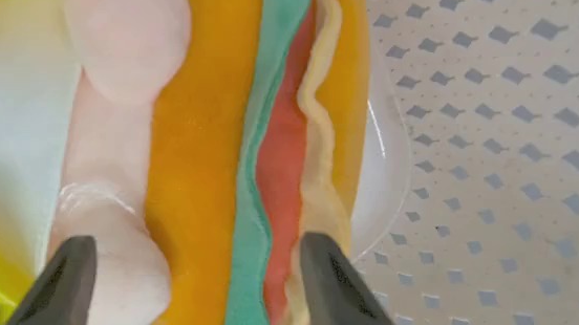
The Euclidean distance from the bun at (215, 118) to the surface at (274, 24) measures 2.5 cm.
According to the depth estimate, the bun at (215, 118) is 12.3 cm from the camera.
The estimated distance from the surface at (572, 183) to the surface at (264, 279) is 8.7 cm.
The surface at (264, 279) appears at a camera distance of 12.5 cm.
